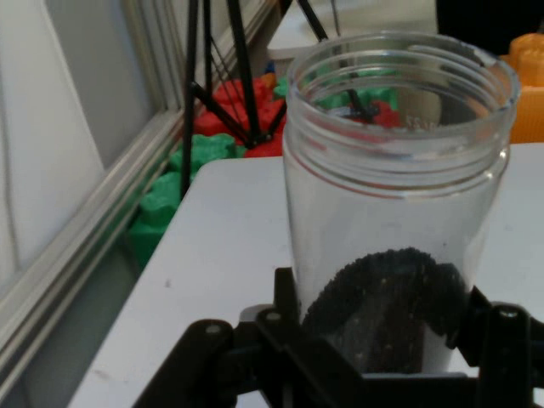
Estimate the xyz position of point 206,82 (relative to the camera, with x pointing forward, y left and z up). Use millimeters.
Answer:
(1088, 139, 256)

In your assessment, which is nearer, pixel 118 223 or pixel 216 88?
pixel 118 223

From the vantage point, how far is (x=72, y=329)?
83.7 cm

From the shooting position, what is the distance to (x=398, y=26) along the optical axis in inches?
55.47

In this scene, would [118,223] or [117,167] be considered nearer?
[118,223]

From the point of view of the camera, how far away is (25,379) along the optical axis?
0.725 m

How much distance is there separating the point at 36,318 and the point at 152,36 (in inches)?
25.34

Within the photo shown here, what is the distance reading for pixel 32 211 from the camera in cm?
74.3

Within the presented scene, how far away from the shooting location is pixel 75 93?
2.793ft

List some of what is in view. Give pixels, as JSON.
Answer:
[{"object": "jar", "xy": [399, 205]}]

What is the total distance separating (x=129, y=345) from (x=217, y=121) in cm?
67.8

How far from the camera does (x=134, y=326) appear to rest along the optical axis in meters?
0.550

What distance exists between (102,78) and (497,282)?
73.8cm

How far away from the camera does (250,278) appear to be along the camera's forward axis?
591 millimetres

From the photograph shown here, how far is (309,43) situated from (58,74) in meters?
0.700

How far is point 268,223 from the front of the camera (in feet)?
2.229

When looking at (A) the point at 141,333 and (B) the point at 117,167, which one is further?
(B) the point at 117,167

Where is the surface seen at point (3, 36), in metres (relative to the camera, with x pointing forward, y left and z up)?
(0.692, 0.358, 0.225)
